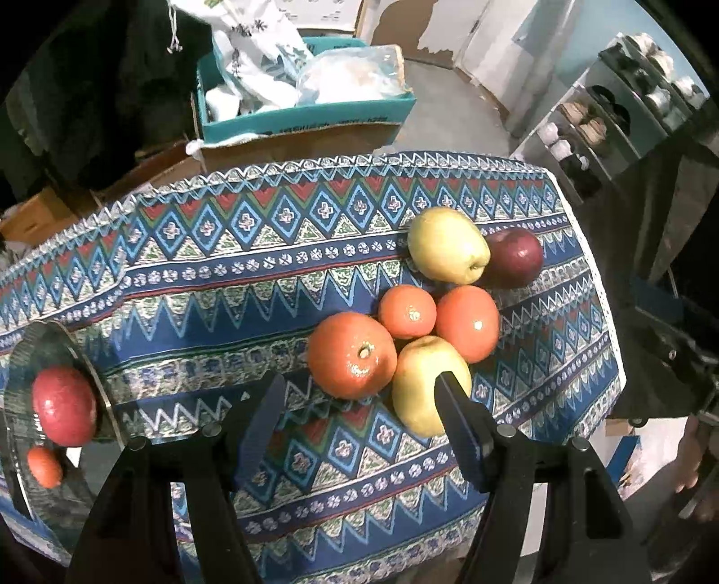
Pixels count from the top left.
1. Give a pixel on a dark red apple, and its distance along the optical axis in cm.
(517,256), 23.3 centimetres
